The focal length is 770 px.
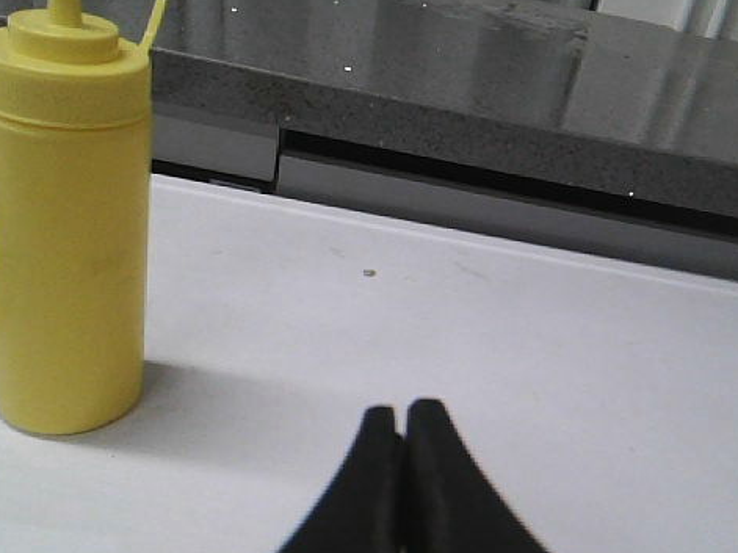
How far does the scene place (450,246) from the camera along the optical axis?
566 millimetres

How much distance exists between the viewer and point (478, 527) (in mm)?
80

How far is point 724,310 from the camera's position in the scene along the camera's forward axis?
1.812ft

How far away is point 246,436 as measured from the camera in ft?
1.194

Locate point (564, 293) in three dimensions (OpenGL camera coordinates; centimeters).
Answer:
(13.7, -1.2, -53.4)

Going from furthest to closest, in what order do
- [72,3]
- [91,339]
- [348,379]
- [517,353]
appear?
[517,353] → [348,379] → [91,339] → [72,3]

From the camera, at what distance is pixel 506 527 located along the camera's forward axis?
0.080m

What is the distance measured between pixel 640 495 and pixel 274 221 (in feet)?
1.004

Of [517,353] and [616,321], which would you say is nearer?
[517,353]

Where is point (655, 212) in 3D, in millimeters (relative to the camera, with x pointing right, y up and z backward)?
(224, 50, -594)

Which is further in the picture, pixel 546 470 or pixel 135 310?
pixel 546 470

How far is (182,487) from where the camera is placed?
33.0cm

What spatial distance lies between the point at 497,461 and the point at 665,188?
0.281 meters

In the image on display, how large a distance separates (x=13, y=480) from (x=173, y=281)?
0.557ft

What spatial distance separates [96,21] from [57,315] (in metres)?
0.115

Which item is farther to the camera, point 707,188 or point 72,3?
point 707,188

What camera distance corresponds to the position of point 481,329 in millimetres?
477

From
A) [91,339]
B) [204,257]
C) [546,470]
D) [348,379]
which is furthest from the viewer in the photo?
[204,257]

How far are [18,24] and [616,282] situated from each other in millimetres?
428

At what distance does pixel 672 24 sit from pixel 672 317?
698mm

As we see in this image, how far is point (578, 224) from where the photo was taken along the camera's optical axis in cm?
59.0

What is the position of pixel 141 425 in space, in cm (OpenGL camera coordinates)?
(-10.2, -6.7, -35.8)

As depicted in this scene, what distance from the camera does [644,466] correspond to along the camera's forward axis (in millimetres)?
390
